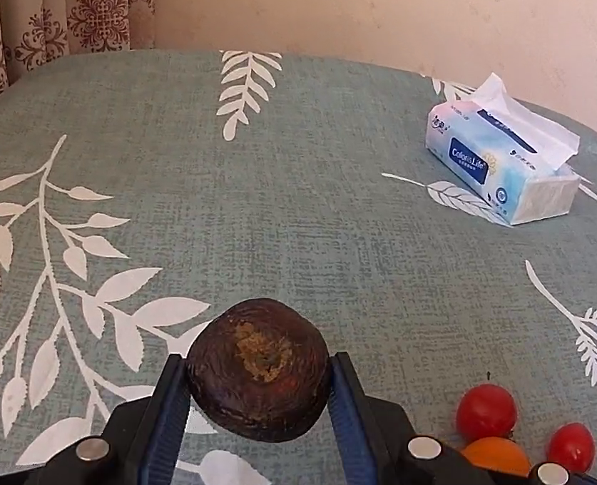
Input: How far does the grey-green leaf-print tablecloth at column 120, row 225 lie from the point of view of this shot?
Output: That's 25.1 cm.
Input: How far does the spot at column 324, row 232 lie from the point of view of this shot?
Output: That's 27.6 cm.
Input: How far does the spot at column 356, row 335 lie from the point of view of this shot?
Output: That's 22.0 cm.
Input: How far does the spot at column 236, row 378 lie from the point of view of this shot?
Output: That's 10.5 cm.
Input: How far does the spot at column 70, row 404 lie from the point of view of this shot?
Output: That's 16.3 cm.
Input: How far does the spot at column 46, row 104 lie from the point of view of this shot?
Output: That's 35.6 cm.
